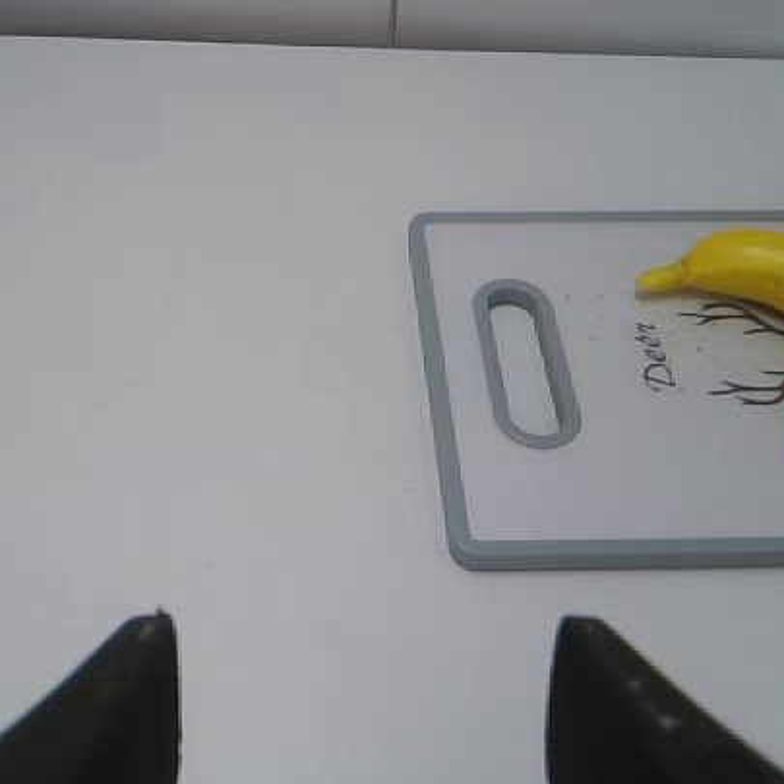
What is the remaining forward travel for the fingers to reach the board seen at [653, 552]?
I'd say 25.4 centimetres.
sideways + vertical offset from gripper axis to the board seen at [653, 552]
To line the gripper up with the board seen at [653, 552] in its own frame, it should move 12.4 centimetres right and 11.1 centimetres down.
